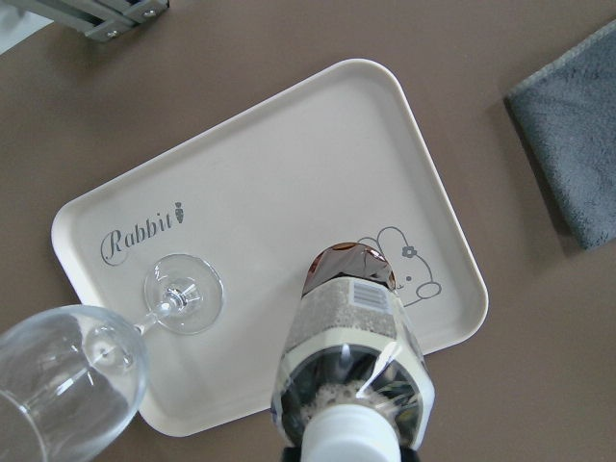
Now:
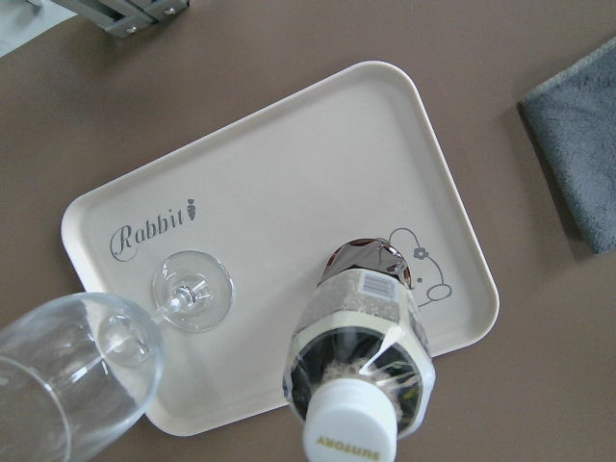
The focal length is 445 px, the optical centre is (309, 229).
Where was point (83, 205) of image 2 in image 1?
[72, 211]
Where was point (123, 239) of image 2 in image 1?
[113, 243]
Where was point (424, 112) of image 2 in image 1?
[410, 109]
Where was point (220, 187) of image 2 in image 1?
[208, 189]
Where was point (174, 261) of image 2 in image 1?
[165, 264]
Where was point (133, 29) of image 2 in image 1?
[114, 33]
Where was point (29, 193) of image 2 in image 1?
[18, 200]
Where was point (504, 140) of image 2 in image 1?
[491, 136]
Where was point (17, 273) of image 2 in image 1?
[10, 280]
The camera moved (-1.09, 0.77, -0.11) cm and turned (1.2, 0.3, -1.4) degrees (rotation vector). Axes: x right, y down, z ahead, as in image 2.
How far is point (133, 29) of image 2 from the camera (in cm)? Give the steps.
Match in image 1: (114, 33)
Lens distortion: small
Without the rotation = (114, 33) rotated by (-1.2, -0.3, 1.4) degrees = (118, 39)
Disparity in x = 118 − 133 = -15 px
Pixels from centre = 118 − 309 = -191 px
Depth = (focal length × move right − pixels from centre × move ahead) ÷ disparity = (445 × (-1.09) − (-191) × (-0.11)) ÷ (-15) = (-485.05 − 21.01) ÷ (-15) = -506.06 ÷ (-15) = 33.7 cm
